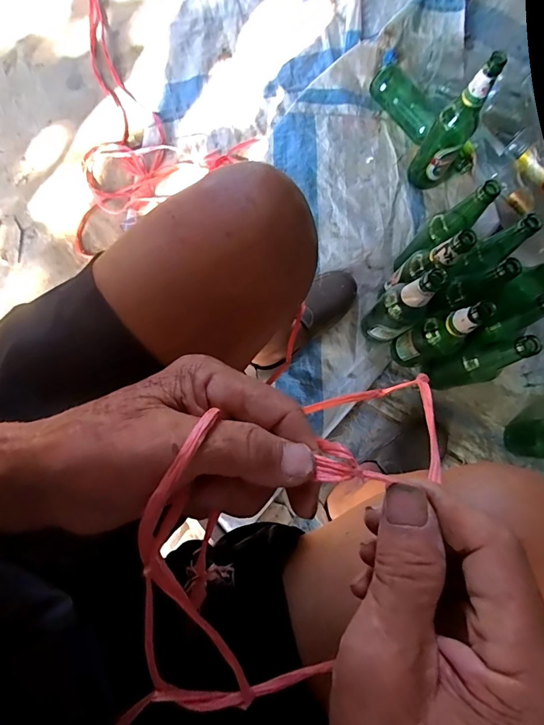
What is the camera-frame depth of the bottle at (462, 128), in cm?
70.8
